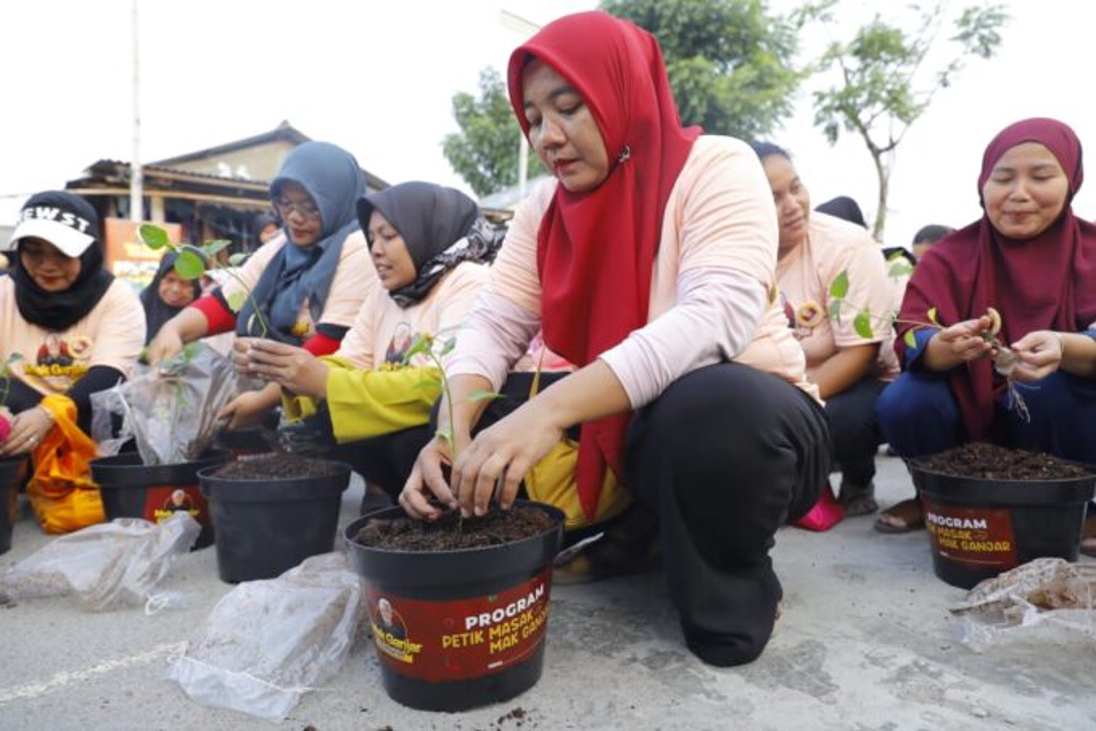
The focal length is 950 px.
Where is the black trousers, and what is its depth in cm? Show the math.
Position in the image: (720, 495)
Opposite edges: (710, 366), (739, 662)
Apparent span = √((739 − 710)² + (662 − 366)²) = 297 px
Real span ≈ 42.8 cm
Depth = focal length × real span ÷ apparent span = 950 × 42.8 ÷ 297 = 136.9 cm
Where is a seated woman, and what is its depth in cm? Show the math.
Position in the image: (641, 335)
Opposite edges: (573, 16), (718, 664)
Apparent span = √((718 − 573)² + (664 − 16)²) = 664 px
Real span ≈ 99.1 cm
Depth = focal length × real span ÷ apparent span = 950 × 99.1 ÷ 664 = 141.8 cm
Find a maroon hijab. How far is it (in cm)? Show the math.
Position in the image: (605, 214)
Opposite edges: (591, 514), (610, 16)
Apparent span = √((610 − 591)² + (514 − 16)²) = 498 px
Real span ≈ 77.5 cm
Depth = focal length × real span ÷ apparent span = 950 × 77.5 ÷ 498 = 147.8 cm
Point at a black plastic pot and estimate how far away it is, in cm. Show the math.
Position in the image: (459, 615)
Opposite edges: (372, 628), (548, 604)
Apparent span = √((548 − 372)² + (628 − 604)²) = 178 px
Real span ≈ 23.1 cm
Depth = focal length × real span ÷ apparent span = 950 × 23.1 ÷ 178 = 123.3 cm
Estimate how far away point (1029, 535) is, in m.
1.63
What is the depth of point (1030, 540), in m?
1.63
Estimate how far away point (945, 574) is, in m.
1.73
